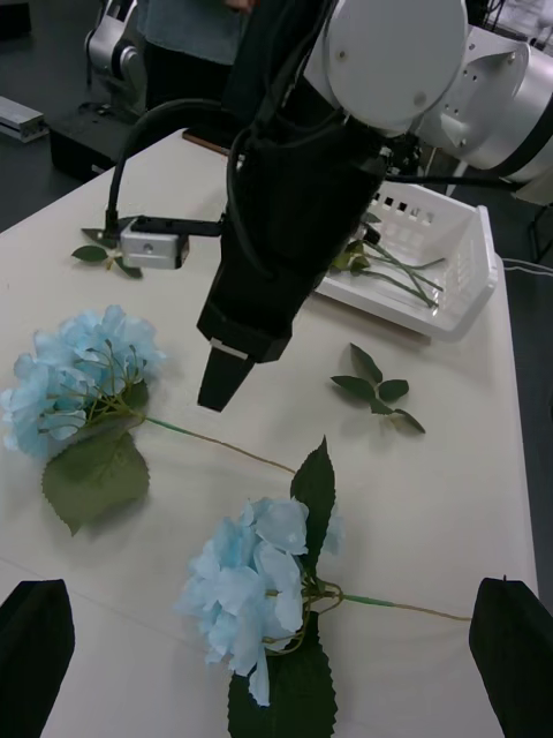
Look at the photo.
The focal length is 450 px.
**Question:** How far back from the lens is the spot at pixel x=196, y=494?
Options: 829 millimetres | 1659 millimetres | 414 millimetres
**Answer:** 414 millimetres

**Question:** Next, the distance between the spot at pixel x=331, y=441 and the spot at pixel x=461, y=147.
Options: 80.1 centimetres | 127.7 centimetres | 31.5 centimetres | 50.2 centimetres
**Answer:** 31.5 centimetres

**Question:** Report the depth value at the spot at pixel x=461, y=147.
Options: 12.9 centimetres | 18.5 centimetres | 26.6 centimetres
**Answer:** 26.6 centimetres

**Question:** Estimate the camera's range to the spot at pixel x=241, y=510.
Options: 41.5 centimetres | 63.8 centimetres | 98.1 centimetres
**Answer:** 41.5 centimetres

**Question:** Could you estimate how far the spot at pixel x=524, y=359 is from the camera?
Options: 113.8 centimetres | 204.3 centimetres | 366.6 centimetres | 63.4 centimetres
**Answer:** 204.3 centimetres

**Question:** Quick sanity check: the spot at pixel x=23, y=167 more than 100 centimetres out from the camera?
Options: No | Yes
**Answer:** Yes

